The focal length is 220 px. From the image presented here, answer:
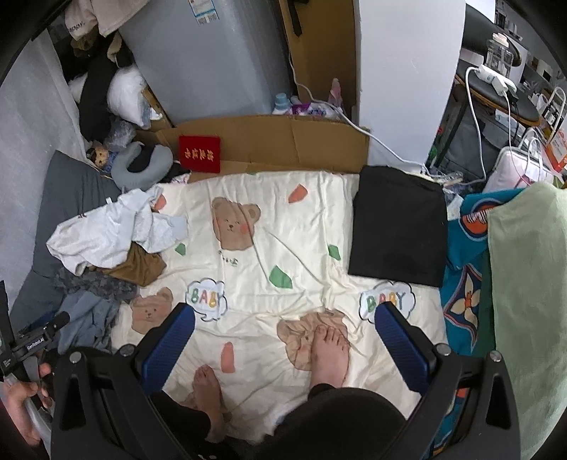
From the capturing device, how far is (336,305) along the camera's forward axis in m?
0.544

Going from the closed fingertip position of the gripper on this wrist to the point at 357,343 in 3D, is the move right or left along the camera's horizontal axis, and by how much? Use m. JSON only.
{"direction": "right", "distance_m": 0.186}

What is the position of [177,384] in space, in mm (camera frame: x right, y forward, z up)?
(-344, 528, -468)

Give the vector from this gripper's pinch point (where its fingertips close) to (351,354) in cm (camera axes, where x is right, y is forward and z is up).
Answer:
(17.0, 36.0, -25.8)

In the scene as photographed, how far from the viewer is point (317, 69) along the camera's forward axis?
65.5 cm

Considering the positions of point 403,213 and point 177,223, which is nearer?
point 403,213

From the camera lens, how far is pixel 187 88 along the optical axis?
0.587m

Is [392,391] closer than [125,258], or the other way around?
[392,391]

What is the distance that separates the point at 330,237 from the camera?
631 mm

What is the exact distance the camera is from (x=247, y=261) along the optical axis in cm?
65.4

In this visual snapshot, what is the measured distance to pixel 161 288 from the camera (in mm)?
676

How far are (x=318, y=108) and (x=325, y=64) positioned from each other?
27.5 cm

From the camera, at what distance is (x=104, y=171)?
71.5 cm

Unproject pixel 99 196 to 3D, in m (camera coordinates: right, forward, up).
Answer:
(-0.788, 0.671, 0.186)

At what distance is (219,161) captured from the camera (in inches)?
32.39

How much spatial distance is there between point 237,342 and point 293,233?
362 mm

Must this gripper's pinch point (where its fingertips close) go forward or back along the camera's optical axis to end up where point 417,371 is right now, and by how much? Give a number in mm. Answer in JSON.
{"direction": "back", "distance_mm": 66}

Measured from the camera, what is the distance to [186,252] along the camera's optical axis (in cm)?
71.1

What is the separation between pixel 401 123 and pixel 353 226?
32.7 centimetres

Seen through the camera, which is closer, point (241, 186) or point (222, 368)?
point (222, 368)

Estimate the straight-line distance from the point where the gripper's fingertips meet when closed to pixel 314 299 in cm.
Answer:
45.9

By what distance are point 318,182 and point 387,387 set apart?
0.662 metres

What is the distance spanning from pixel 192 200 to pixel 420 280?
0.825 meters

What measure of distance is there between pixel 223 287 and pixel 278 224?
260 millimetres

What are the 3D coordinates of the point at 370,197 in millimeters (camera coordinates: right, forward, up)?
(242, 578, 120)
